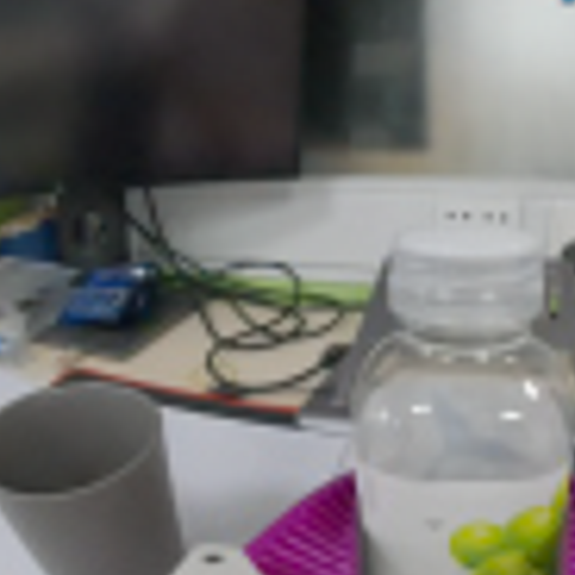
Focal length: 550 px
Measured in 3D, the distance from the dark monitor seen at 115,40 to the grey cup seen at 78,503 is 50.0 cm.
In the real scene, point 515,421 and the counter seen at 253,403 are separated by 34.0 cm, point to point.
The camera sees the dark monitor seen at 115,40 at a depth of 52.1 cm.
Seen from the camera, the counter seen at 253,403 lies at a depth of 42.4 cm.
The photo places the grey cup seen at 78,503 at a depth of 15.7 cm.
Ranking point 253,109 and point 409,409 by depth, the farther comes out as point 253,109.
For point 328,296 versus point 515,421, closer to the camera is point 515,421.
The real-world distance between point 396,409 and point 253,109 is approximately 46.9 cm.
